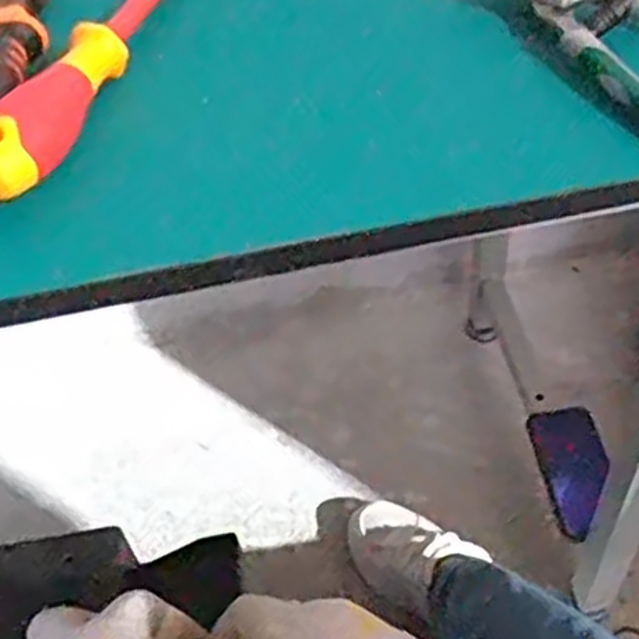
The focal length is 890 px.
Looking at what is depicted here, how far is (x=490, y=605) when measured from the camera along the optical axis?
30.97 inches

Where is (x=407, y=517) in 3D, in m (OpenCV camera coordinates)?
(0.106, 0.238, 1.051)

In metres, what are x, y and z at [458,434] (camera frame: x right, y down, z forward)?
(0.186, 0.156, 1.172)

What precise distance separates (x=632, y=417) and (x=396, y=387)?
1.087 ft

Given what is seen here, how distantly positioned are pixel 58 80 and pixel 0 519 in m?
0.840

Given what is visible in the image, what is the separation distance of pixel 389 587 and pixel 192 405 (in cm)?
43.0

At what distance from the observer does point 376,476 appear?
1171 mm

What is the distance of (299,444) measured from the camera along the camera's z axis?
119.1 cm

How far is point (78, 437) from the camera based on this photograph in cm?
126.1

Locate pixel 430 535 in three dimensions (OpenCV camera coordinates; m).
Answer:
(0.123, 0.240, 0.968)

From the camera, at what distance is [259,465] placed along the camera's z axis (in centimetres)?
116.5

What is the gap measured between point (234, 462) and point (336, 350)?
227 mm

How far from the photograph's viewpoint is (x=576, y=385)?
1.175 meters

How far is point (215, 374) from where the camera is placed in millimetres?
1328

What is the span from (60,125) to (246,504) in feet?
2.522

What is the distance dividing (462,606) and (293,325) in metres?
0.570

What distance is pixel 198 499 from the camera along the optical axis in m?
1.157

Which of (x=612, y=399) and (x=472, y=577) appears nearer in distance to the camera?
(x=472, y=577)

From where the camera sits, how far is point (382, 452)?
1.191 metres
